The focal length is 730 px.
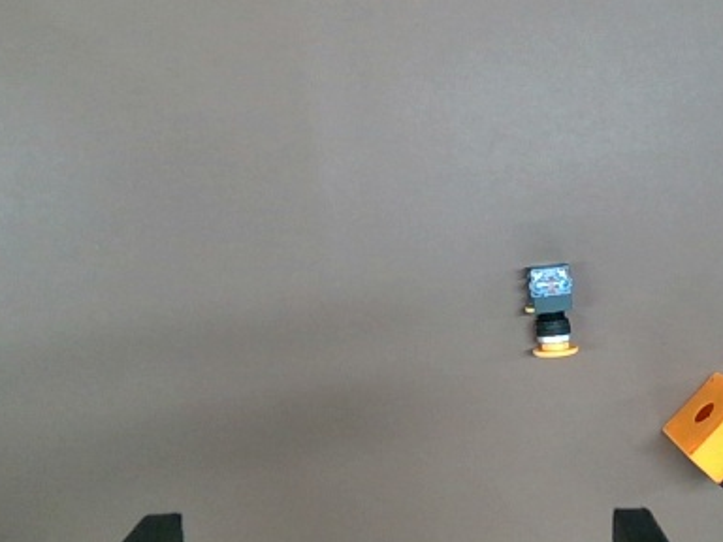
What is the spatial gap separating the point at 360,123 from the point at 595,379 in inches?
11.91

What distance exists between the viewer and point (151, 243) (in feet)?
2.144

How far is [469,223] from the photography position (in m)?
0.622

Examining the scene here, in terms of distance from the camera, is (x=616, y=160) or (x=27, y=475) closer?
(x=616, y=160)

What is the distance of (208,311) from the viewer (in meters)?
0.654

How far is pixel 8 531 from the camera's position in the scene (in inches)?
27.32

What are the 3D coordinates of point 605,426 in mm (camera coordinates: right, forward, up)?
(216, 627, -138)

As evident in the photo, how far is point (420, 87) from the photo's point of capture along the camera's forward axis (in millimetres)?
614

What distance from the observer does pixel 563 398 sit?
629 mm

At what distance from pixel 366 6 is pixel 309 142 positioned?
0.123 meters

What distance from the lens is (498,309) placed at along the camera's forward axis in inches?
24.68

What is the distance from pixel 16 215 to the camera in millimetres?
663

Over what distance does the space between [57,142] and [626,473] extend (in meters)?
0.574

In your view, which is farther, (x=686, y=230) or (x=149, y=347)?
(x=149, y=347)

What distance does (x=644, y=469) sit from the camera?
0.628 metres

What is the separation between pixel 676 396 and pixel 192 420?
1.405 ft

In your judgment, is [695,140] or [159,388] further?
[159,388]

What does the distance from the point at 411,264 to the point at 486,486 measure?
0.210 metres

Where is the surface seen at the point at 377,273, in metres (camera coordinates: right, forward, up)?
(0.015, 0.635, -0.002)

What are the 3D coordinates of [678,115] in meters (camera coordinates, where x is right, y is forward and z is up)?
(0.271, 0.592, 0.133)

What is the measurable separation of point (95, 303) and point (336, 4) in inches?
13.06
